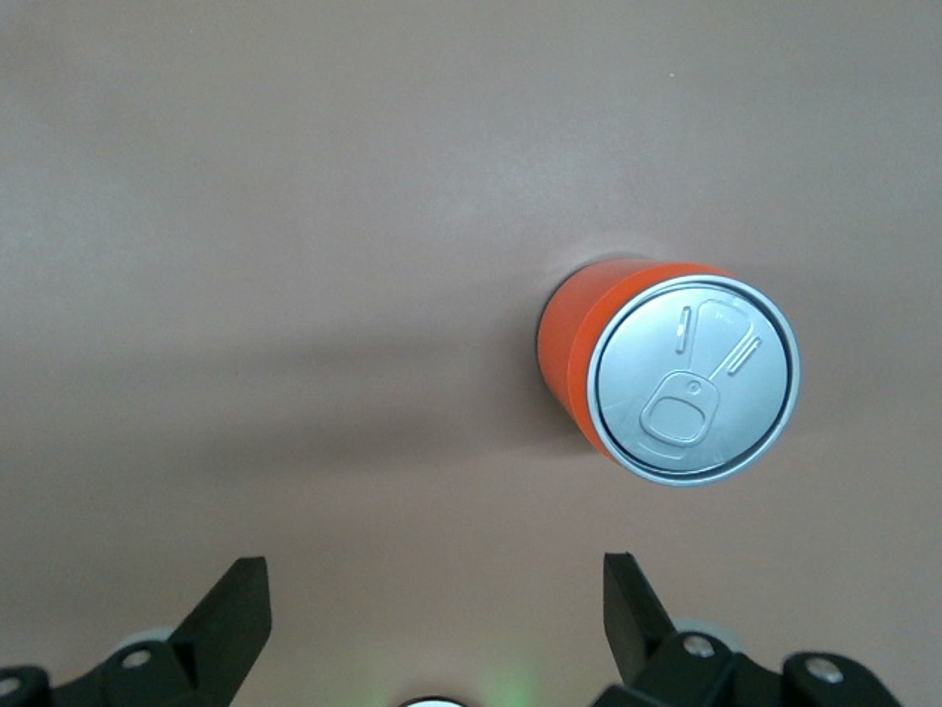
[request] How wide must the gripper open to fit around the can?
[reply] 0.170 meters
[request] How long is the can physically?
[reply] 0.243 meters
